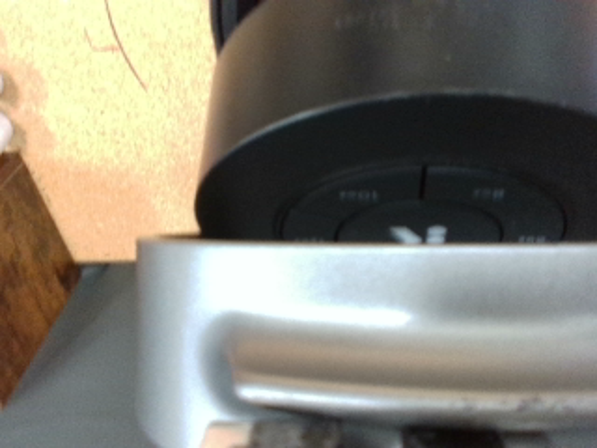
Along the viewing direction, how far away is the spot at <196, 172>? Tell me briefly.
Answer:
The spot at <196, 172> is at a depth of 54.5 cm.
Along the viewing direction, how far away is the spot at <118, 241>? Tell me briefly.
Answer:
The spot at <118, 241> is at a depth of 61.1 cm.
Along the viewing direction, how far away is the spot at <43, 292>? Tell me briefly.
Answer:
The spot at <43, 292> is at a depth of 57.9 cm.
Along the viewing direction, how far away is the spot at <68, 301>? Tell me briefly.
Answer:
The spot at <68, 301> is at a depth of 61.2 cm.
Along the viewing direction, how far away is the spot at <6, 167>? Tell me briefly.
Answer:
The spot at <6, 167> is at a depth of 53.9 cm.
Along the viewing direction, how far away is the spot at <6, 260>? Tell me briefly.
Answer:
The spot at <6, 260> is at a depth of 52.9 cm.
